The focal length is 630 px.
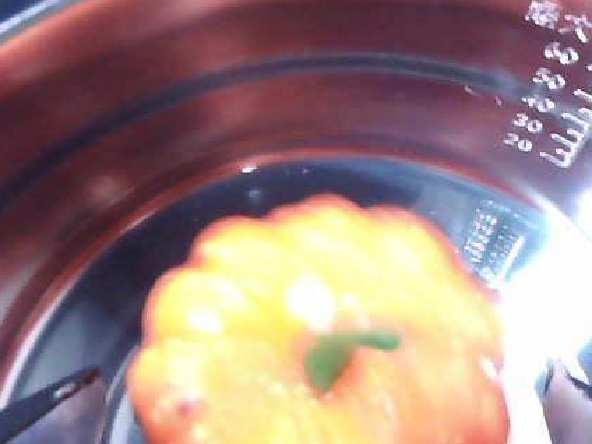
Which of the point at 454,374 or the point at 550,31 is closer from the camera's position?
the point at 454,374

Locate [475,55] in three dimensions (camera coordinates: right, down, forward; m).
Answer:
(0.045, -0.041, 0.158)

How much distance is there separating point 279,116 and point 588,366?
0.113 m

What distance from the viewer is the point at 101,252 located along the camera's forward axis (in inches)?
7.07

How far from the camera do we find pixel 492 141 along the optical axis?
0.566 feet

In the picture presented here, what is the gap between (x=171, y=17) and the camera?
151 millimetres

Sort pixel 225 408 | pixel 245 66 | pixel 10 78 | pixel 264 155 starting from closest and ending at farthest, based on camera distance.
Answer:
pixel 225 408
pixel 10 78
pixel 245 66
pixel 264 155

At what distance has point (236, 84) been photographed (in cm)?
17.0

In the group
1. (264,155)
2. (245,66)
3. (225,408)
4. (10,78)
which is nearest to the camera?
(225,408)

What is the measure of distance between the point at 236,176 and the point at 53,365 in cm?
7.3

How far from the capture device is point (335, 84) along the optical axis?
0.173 meters

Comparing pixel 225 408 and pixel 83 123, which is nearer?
pixel 225 408

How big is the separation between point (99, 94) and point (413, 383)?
0.334 ft

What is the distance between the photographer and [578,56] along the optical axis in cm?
14.6

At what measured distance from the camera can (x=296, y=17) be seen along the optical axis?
0.157 meters

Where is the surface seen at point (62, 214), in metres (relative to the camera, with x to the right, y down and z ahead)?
(-0.062, -0.002, 0.171)

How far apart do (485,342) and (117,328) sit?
10.5 cm

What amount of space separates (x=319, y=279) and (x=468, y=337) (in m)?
0.032

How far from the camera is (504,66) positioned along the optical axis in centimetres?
15.7

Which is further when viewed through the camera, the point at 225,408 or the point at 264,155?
the point at 264,155

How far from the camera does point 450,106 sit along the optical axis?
170 mm

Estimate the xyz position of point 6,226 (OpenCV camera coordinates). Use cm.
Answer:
(-7.3, 0.1, 16.3)

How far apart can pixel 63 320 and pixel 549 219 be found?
139 millimetres
